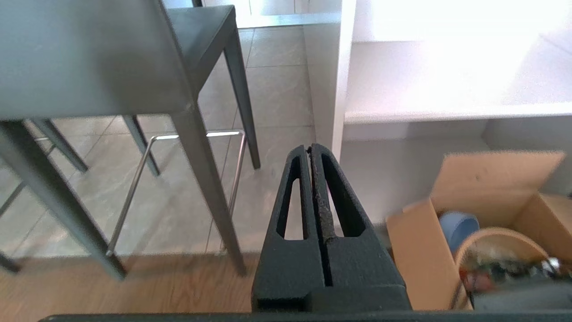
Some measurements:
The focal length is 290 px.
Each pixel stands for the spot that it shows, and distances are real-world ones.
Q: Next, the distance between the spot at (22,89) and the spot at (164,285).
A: roughly 571 mm
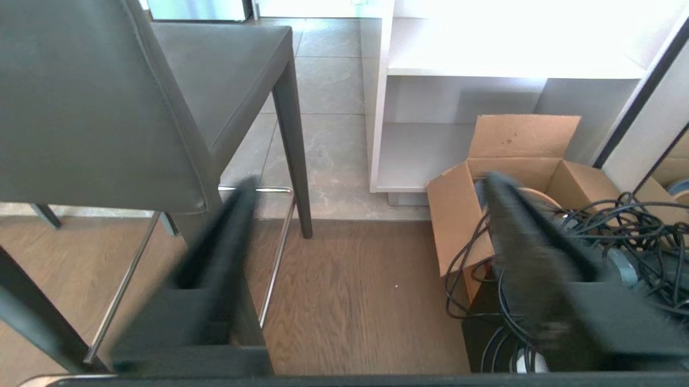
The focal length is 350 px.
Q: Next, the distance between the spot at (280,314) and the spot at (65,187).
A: roughly 582 mm
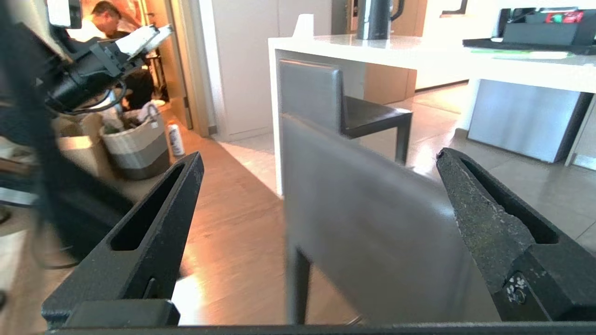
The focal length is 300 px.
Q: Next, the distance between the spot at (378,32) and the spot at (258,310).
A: roughly 1165 mm
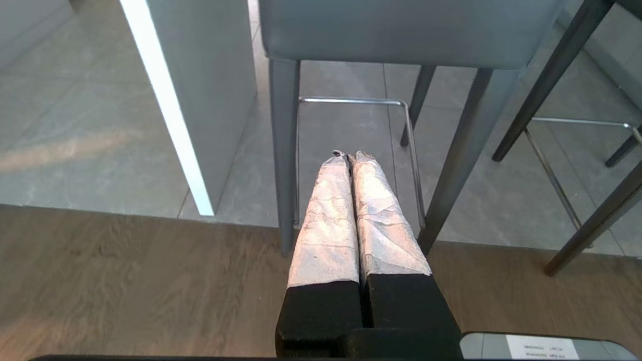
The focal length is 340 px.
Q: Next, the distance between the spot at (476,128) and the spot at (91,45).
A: roughly 1625 mm
